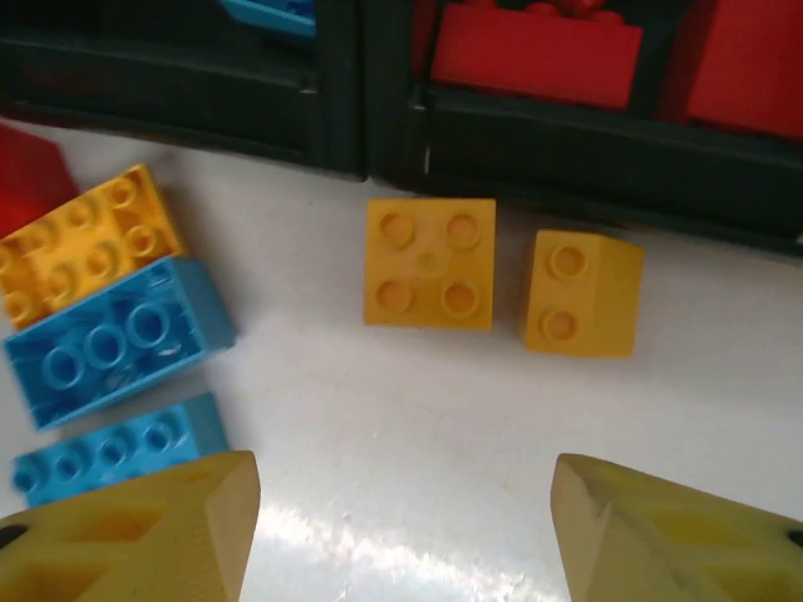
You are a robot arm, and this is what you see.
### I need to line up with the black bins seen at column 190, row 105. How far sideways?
Looks like 6 cm to the left.

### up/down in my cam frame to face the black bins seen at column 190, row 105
Up, as the camera sees it.

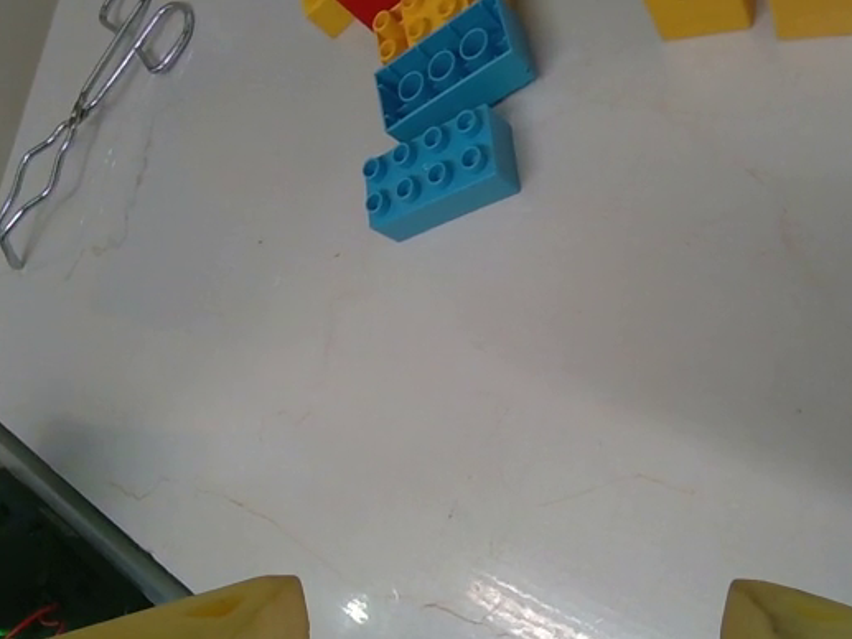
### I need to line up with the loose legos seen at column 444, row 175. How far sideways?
Looks like 3 cm to the left.

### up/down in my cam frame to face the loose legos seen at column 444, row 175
Up, as the camera sees it.

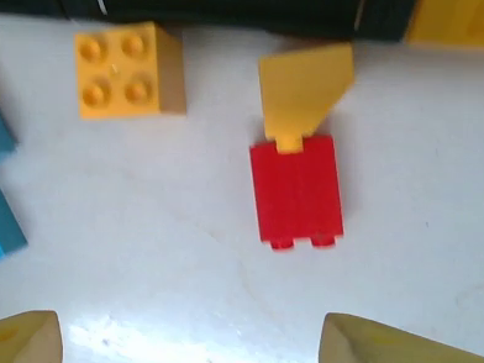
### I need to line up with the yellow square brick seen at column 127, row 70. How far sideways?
Looks like 2 cm to the left.

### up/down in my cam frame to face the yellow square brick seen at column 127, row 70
Up, as the camera sees it.

